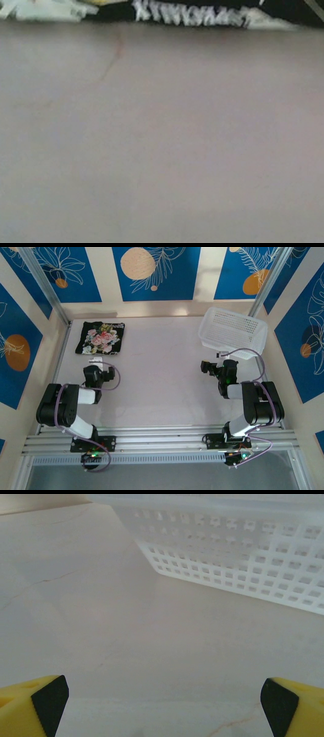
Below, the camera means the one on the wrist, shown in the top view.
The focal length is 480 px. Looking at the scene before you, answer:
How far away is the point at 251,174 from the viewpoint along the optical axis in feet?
0.514

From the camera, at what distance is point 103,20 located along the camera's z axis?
0.648ft

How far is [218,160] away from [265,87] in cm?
3.4

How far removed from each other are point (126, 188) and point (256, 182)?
0.141 feet

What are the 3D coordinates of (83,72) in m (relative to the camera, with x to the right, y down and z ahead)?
(-0.030, -0.020, 0.198)

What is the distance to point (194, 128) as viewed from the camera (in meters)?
0.171

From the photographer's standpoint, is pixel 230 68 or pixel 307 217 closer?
pixel 307 217

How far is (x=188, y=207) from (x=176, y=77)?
0.176 ft

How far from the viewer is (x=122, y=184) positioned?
0.166m

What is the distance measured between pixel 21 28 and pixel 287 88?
12.1 centimetres

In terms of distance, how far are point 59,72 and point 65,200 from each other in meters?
0.057

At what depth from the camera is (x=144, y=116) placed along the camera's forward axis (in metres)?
0.179

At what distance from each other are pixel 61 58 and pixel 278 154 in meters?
0.100

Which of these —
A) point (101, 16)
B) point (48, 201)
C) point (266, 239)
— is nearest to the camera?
point (266, 239)

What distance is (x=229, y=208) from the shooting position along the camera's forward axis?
152mm

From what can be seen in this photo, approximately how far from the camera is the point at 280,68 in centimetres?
17.7

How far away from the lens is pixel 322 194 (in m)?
0.147

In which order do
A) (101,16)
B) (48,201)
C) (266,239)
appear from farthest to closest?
1. (101,16)
2. (48,201)
3. (266,239)

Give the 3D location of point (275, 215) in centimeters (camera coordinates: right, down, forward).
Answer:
(3.5, 2.9, 14.7)

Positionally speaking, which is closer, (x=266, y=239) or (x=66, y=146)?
(x=266, y=239)

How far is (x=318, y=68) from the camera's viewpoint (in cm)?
17.3

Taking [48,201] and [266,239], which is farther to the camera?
[48,201]

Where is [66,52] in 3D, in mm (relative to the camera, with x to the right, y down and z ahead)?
(-39, -28, 206)
